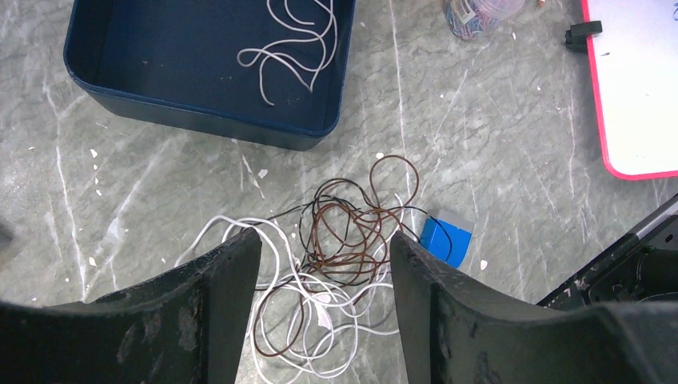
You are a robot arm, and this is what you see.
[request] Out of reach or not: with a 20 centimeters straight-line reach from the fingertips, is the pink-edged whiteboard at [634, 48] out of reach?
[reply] Yes
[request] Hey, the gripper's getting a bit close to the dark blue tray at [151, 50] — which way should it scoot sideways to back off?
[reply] Right
